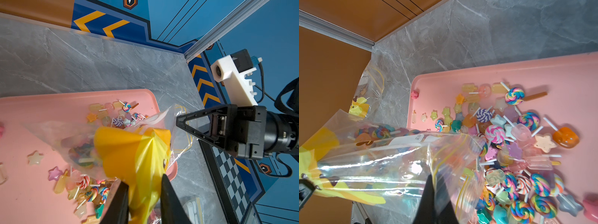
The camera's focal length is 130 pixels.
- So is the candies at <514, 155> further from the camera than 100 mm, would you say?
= Yes
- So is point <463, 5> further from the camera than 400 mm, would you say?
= No
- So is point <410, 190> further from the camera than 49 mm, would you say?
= Yes
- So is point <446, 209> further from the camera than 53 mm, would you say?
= Yes
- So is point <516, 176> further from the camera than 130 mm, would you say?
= Yes
